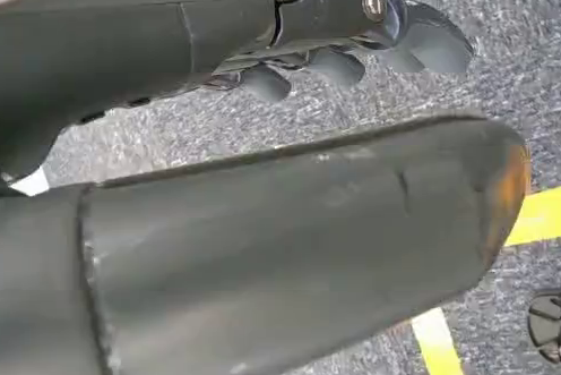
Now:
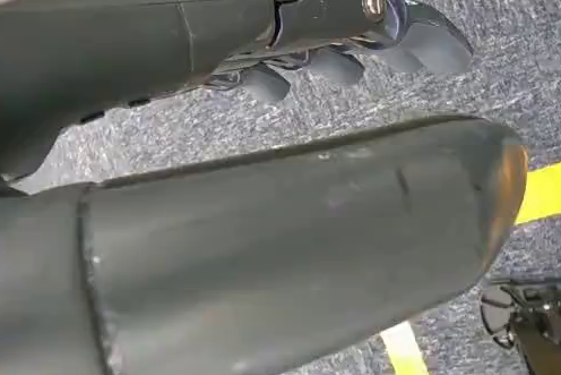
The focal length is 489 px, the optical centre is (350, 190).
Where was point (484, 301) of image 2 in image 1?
[532, 312]
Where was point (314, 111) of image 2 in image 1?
[359, 105]
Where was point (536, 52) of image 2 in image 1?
out of view
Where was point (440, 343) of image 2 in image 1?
[480, 352]
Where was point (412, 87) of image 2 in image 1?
[465, 85]
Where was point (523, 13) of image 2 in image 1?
out of view
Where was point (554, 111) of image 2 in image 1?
out of view
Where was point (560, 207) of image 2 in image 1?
out of view
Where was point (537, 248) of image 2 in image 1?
out of view
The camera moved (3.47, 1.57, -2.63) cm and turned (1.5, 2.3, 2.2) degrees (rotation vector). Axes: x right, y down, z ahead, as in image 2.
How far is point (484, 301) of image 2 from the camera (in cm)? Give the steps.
In image 1: (532, 312)
Lens distortion: small
With the camera's turn undone = (532, 312) rotated by (-1.5, -2.3, -2.2) degrees = (516, 317)
Shift in x = 516 - 484 = 32 px
Pixels from centre = 516 - 350 = 166 px
Depth = (focal length * move right - pixels from centre * move ahead) / shift = (489 * 3.47 - 166 * (-2.63)) / 32 = (1696.83 - (-436.58)) / 32 = 2133.41 / 32 = 66.7 cm
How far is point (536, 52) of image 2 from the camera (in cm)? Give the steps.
In image 1: out of view, so can't triangulate
Depth by eye ≈ 58.6 cm
